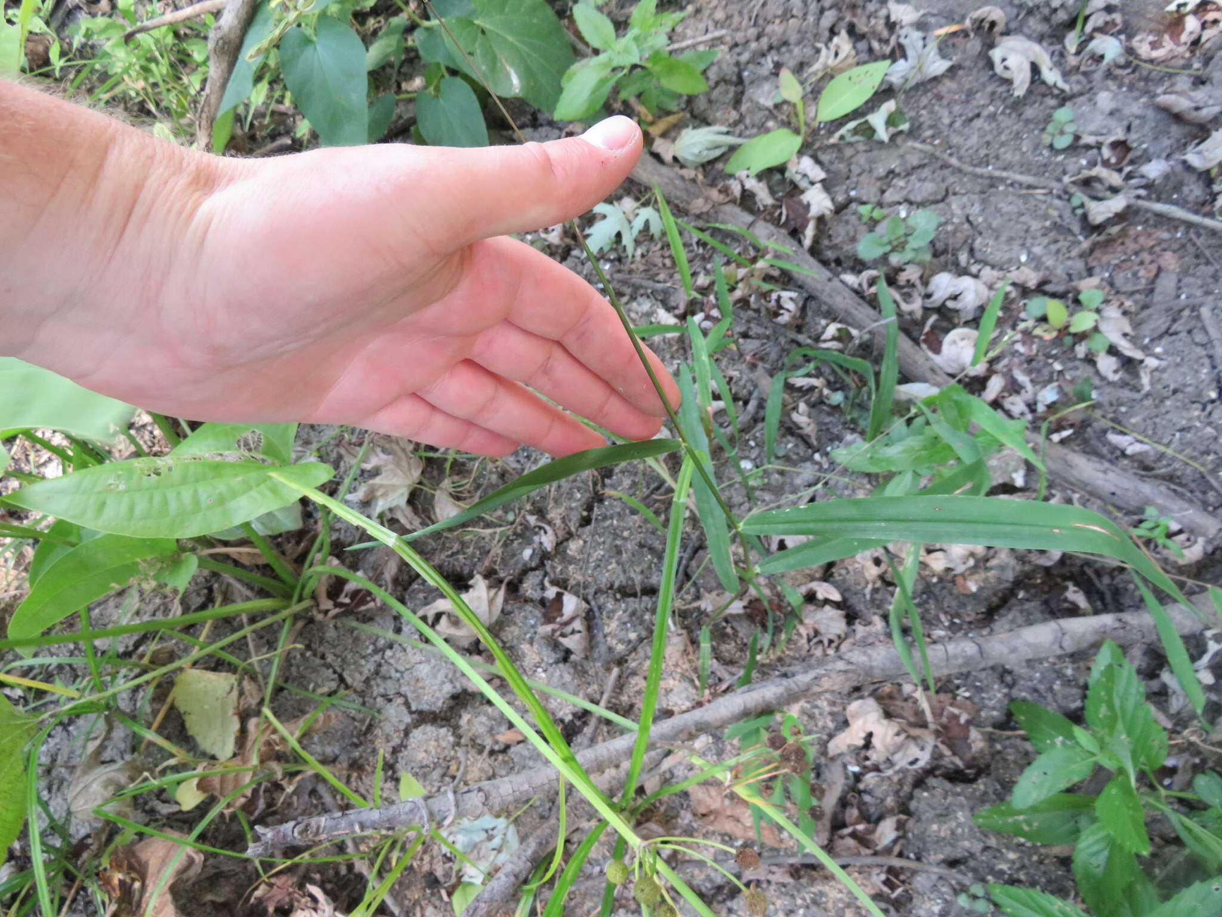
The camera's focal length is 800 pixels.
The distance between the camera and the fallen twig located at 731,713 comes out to 0.287 m.
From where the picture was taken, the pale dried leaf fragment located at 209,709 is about 0.333 m away.
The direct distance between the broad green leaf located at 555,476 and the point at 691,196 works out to 0.177 m.
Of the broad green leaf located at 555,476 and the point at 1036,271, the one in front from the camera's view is the broad green leaf located at 555,476.
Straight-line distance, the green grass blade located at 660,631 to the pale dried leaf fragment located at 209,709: 0.206 m.
